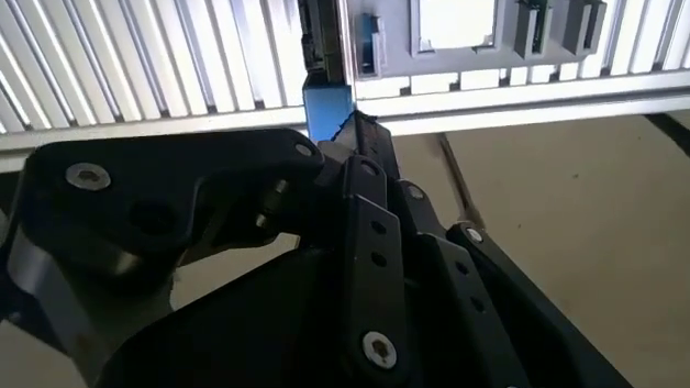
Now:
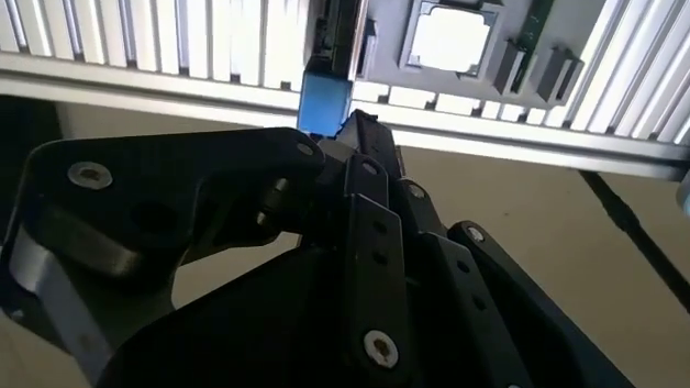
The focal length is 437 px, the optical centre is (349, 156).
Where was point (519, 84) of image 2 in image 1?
[539, 43]
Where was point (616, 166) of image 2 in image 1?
[673, 103]
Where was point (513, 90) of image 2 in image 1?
[535, 51]
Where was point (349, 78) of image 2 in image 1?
[348, 83]
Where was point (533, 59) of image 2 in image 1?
[548, 14]
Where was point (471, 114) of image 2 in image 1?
[500, 85]
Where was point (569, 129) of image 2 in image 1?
[610, 75]
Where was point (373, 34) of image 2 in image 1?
[376, 31]
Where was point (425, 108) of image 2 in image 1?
[450, 90]
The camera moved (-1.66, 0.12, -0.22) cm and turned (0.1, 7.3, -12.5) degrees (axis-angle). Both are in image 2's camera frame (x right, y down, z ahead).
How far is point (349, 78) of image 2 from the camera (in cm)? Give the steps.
Same point in image 1: (348, 83)
Lens distortion: small
Without the rotation = (348, 83) rotated by (-0.1, -7.3, 12.5) degrees = (308, 79)
Shift in x = 308 - 349 = -41 px
Pixels from centre = 308 - 349 = -41 px
Depth = (focal length · move right - pixels from centre · move ahead) / shift = (437 · (-1.66) - (-41) · (-0.22)) / (-41) = (-725.42 - 9.02) / (-41) = -734.44 / (-41) = 17.9 cm
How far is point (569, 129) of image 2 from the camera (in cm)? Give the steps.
Same point in image 1: (610, 75)
Lens distortion: small
Without the rotation = (610, 75) rotated by (-0.1, -7.3, 12.5) degrees = (550, 130)
Shift in x = 550 - 569 = -19 px
Pixels from centre = 550 - 349 = 201 px
Depth = (focal length · move right - pixels from centre · move ahead) / shift = (437 · (-1.66) - 201 · (-0.22)) / (-19) = (-725.42 - (-44.22)) / (-19) = -681.2 / (-19) = 35.9 cm
